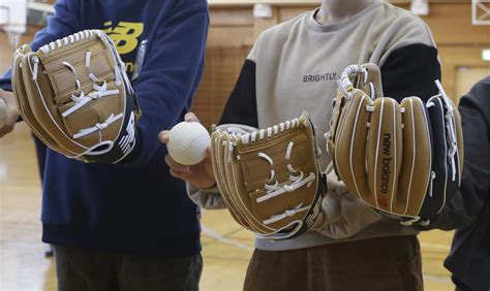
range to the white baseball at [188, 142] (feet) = 5.6
